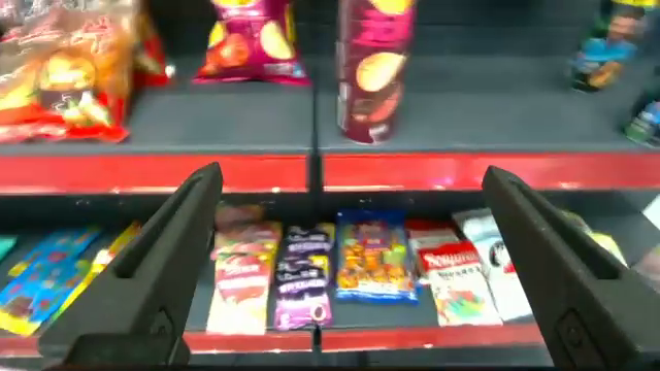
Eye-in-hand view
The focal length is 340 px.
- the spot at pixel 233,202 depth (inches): 31.4
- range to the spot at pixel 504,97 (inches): 18.2
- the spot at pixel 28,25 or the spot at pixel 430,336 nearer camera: spot at pixel 28,25
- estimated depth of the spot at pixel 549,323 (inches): 3.5
